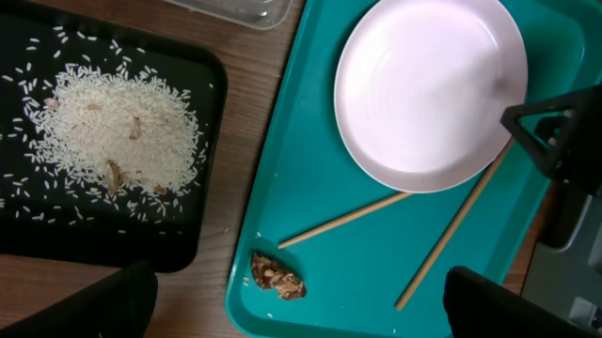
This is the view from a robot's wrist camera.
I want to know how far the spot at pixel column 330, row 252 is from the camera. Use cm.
Maybe 32.0 centimetres.
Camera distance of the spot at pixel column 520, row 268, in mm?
Roughly 369 millimetres from the viewpoint.
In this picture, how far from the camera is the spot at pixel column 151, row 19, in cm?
It's about 24.4 centimetres away.
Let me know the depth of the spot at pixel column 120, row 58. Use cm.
Estimated at 24.4 centimetres.
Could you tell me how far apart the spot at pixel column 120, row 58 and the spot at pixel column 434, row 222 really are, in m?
approx 0.336 metres
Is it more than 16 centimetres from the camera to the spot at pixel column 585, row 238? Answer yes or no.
Yes.
